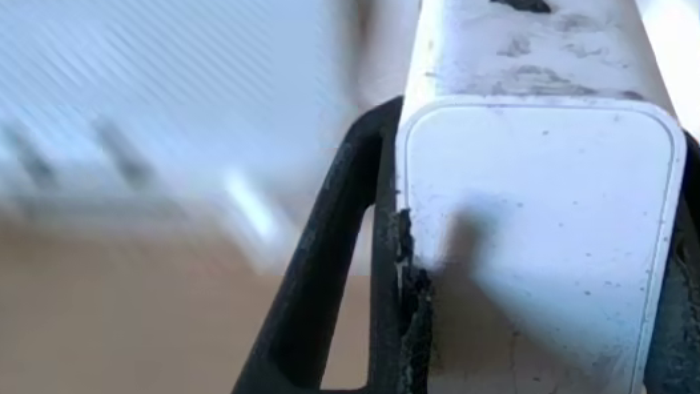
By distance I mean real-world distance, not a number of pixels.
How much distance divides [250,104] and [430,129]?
0.277 meters

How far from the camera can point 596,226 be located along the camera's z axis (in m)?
0.091

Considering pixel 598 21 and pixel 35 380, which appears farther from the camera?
pixel 35 380

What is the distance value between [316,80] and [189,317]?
10.9cm

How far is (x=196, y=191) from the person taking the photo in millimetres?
348

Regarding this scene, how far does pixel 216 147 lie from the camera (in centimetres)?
34.9

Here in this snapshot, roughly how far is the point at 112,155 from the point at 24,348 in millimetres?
77

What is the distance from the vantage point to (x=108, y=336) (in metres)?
0.339

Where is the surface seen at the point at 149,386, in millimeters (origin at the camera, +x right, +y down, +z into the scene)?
(-72, 69, 330)

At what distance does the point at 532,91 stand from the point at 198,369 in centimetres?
27.1

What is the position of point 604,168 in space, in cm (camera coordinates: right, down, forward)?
(2.6, -0.3, 8.7)

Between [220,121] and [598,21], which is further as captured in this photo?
[220,121]

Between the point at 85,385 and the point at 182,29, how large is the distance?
0.146 m

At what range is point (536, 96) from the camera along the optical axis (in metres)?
0.085

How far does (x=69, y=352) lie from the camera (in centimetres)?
33.5

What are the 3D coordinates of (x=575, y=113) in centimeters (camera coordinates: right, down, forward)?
(2.3, -0.8, 8.4)

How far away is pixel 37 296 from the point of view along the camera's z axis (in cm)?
34.5

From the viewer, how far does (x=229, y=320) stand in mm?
347

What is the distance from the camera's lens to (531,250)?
0.094 meters

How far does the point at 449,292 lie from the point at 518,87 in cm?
2.5
